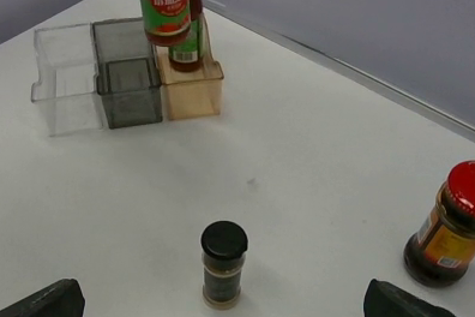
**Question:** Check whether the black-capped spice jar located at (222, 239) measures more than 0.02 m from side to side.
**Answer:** Yes.

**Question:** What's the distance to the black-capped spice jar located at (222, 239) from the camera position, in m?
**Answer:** Approximately 0.410 m.

